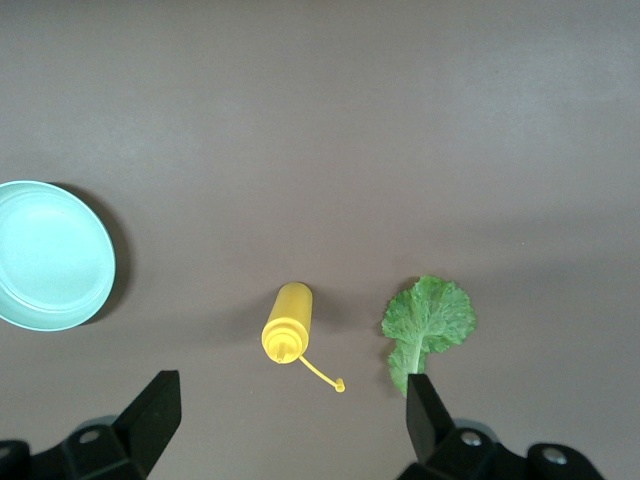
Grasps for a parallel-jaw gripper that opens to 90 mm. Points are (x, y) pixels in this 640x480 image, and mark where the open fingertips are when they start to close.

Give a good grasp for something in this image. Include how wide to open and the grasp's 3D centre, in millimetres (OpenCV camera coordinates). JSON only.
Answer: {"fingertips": [[254, 325], [318, 340]], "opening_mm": 68, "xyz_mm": [-37, 95, 401]}

